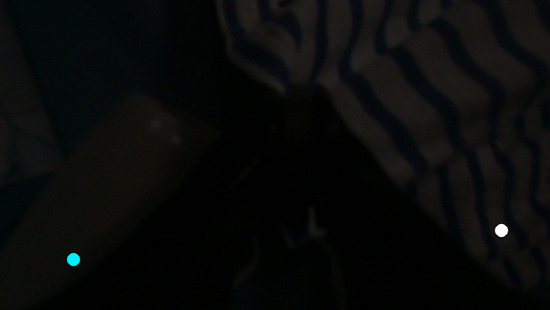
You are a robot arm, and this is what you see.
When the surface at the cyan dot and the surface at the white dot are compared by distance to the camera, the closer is the surface at the cyan dot.
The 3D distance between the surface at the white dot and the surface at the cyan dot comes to 21.5 cm.
